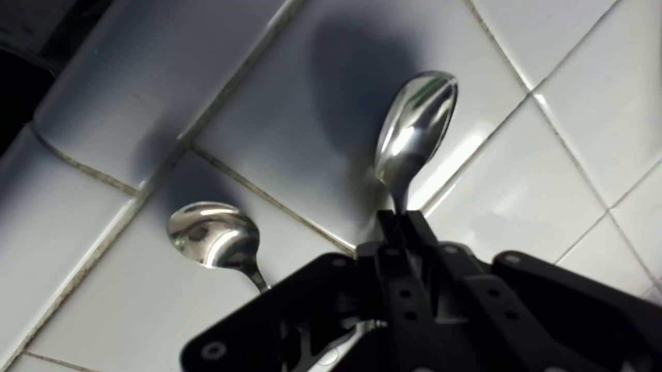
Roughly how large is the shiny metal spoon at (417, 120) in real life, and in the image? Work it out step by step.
Actual size ≈ 5.1 cm
Edge pixels: (387, 187), (439, 72)
Apparent size = √((439 - 387)² + (187 - 72)²) = 126 px
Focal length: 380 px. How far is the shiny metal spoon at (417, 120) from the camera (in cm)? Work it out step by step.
Distance from the camera = focal length · actual size / apparent size = 380 · 5.1 / 126 = 15.4 cm
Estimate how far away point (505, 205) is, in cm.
20.7
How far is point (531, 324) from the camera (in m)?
0.086
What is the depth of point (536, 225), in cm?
22.1
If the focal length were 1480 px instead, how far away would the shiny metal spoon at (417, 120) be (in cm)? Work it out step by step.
Distance from the camera = focal length · actual size / apparent size = 1480 · 5.1 / 126 = 59.9 cm
